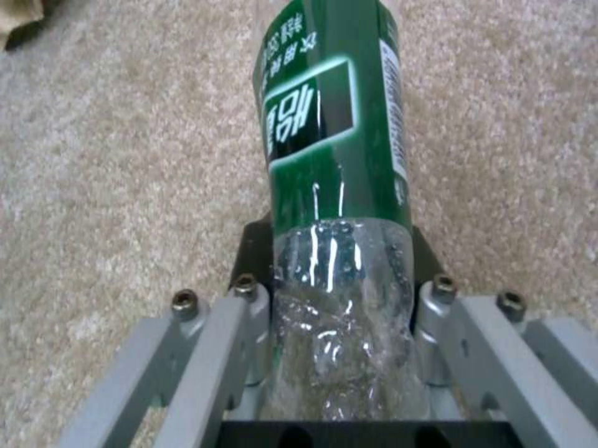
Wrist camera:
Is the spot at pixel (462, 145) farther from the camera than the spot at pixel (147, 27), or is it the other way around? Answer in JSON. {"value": "spot at pixel (147, 27)"}
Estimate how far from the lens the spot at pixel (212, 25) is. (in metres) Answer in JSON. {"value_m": 0.189}
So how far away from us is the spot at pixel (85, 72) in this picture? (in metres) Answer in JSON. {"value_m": 0.193}
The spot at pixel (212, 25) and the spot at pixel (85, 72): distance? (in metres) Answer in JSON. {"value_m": 0.085}
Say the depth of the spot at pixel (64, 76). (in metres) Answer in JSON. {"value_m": 0.195}
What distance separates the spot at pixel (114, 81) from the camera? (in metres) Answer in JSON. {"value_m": 0.187}
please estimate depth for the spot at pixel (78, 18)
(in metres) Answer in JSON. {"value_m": 0.210}
